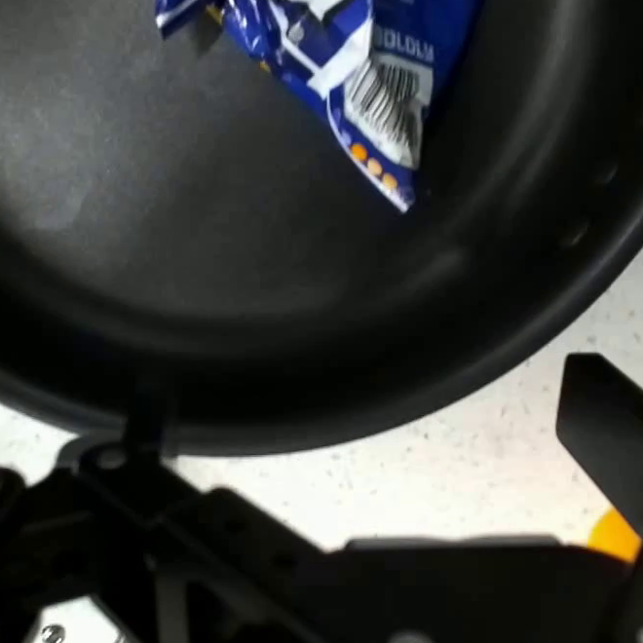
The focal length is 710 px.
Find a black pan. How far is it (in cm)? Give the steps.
Location: (75, 197)
Endpoints: (230, 43), (230, 452)
Size in pixels = 452 - 43 = 409 px
True size: about 13.5 cm
Depth = focal length * true size / size in pixels = 710 * 13.5 / 409 = 23.4 cm
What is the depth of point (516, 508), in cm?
28.3
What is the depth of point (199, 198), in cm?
25.3
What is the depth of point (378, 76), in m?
0.21
